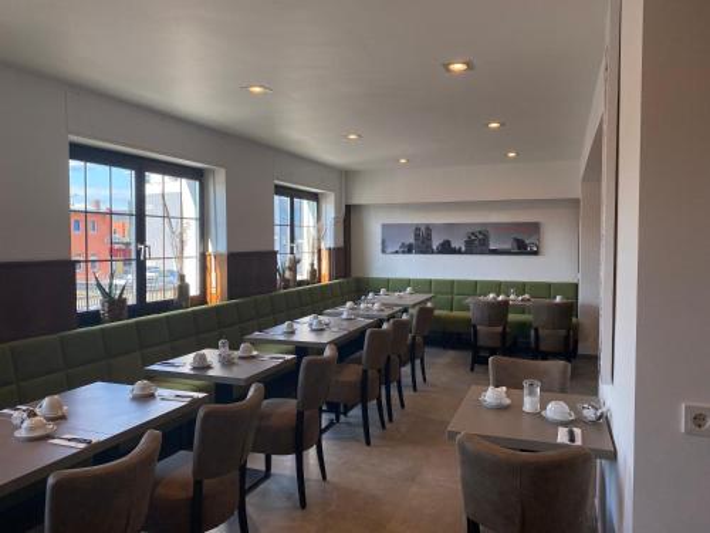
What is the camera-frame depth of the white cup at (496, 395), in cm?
259.0
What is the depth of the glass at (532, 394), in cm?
251.9
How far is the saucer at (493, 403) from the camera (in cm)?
255.6
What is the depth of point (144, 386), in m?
2.701
